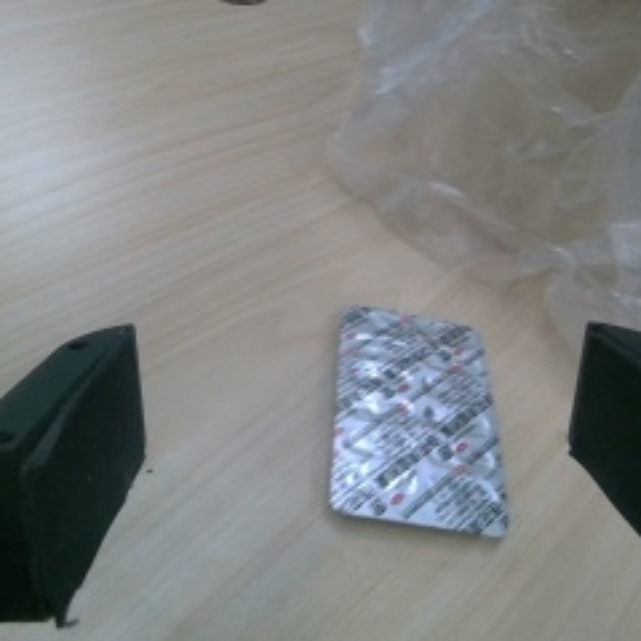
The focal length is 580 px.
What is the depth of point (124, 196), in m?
0.260
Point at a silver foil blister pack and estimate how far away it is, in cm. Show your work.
Position in the image: (417, 452)
Endpoints: (337, 416), (495, 425)
Span in the image = √((495 - 337)² + (425 - 416)²) = 158 px
Actual span ≈ 5.5 cm
Distance = focal length · actual span / span in the image = 580 · 5.5 / 158 = 20.2 cm
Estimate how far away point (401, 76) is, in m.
0.255
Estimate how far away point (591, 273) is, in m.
0.230
